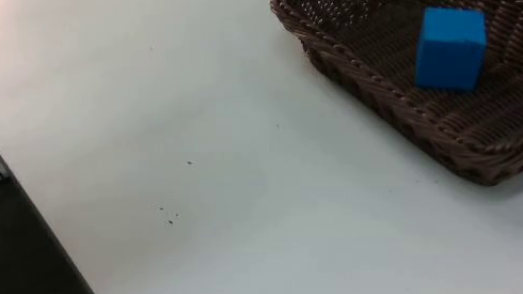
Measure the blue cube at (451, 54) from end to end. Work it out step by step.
Physical size ≈ 7.0 cm
Edges: (449, 90), (454, 9)
Size in the image = √((454 − 449)² + (90 − 9)²) = 81 px
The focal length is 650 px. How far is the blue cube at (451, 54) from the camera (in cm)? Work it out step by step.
Distance = focal length × physical size ÷ size in the image = 650 × 7.0 ÷ 81 = 56.2 cm
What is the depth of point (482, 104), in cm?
57.0
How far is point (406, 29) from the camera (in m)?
0.65
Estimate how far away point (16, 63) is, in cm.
69.1
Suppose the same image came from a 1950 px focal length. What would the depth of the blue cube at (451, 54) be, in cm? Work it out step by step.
Distance = focal length × physical size ÷ size in the image = 1950 × 7.0 ÷ 81 = 168.5 cm
